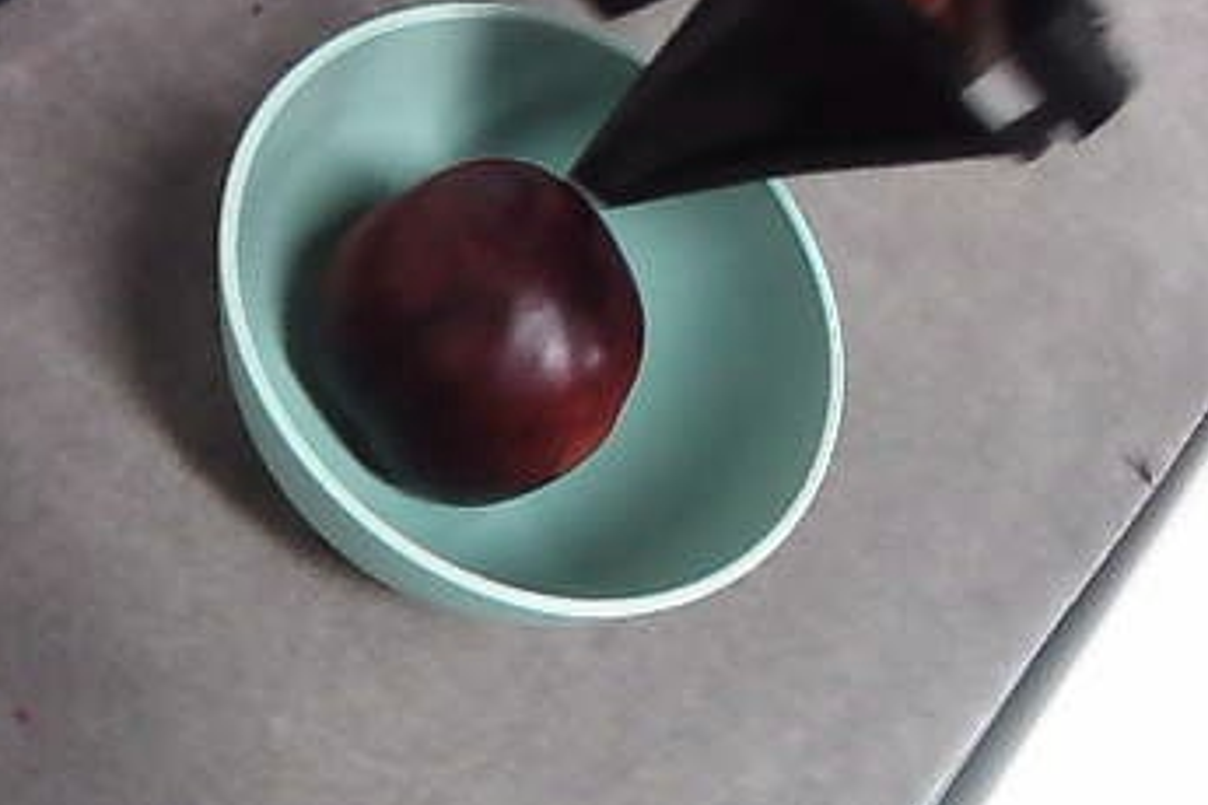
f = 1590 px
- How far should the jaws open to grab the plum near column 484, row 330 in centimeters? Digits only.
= 5.9
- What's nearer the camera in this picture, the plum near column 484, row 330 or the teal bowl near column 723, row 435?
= plum
